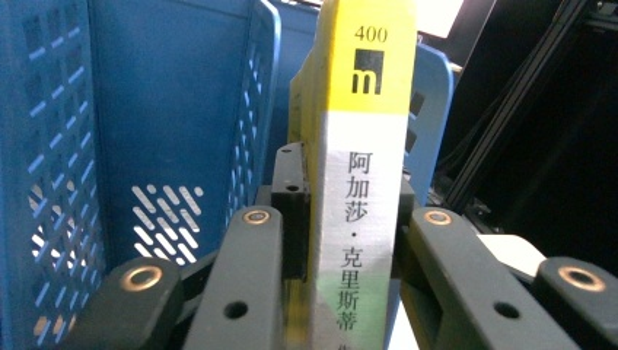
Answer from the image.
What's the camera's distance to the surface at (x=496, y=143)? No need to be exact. 140 centimeters
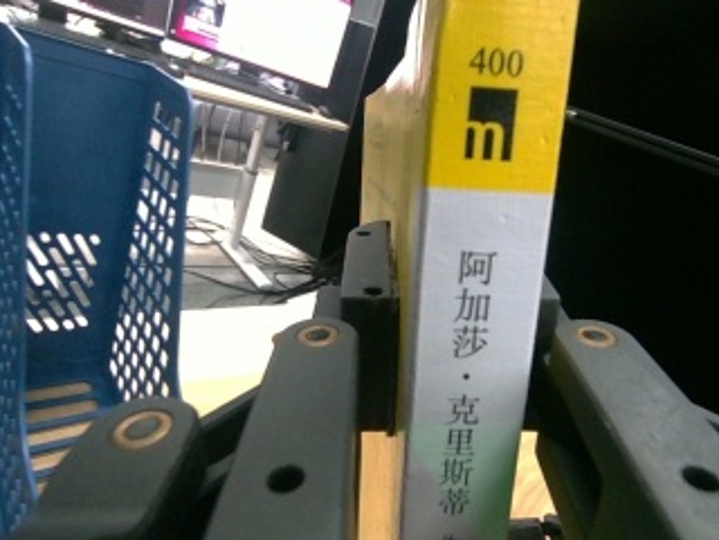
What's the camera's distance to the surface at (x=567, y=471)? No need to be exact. 7 centimeters
